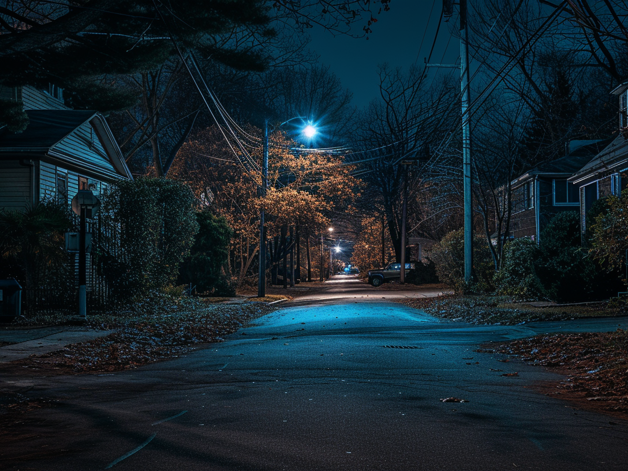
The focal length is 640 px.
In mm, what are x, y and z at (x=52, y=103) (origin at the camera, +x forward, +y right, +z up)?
(29861, -11973, 6081)

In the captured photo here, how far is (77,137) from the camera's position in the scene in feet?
87.2

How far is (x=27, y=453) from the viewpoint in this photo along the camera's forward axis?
5181 millimetres

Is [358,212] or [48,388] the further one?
[358,212]

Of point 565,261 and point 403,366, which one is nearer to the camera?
point 403,366

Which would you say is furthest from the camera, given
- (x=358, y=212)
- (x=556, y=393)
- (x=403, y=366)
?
(x=358, y=212)

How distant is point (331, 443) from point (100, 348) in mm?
8167

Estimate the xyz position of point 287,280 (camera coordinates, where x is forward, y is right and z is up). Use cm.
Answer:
(4840, -201, -338)

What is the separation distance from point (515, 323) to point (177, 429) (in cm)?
1175

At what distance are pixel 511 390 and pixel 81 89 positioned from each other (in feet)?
56.5

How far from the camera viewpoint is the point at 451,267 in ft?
106

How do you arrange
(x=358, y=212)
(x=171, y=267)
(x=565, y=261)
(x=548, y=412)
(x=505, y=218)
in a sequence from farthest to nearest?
(x=358, y=212), (x=505, y=218), (x=171, y=267), (x=565, y=261), (x=548, y=412)

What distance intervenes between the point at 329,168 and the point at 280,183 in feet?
9.86

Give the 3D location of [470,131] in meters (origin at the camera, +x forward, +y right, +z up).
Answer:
(24.65, 6.07, 4.05)

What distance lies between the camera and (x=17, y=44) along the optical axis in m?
12.4

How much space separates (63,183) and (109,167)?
471 centimetres

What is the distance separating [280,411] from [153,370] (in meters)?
4.13

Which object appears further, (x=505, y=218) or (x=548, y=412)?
(x=505, y=218)

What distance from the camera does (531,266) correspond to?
21.4 m

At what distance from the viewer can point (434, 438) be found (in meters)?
5.29

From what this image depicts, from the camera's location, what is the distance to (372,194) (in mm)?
52755

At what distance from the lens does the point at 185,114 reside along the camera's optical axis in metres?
42.2

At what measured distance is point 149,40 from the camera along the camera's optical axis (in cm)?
1551
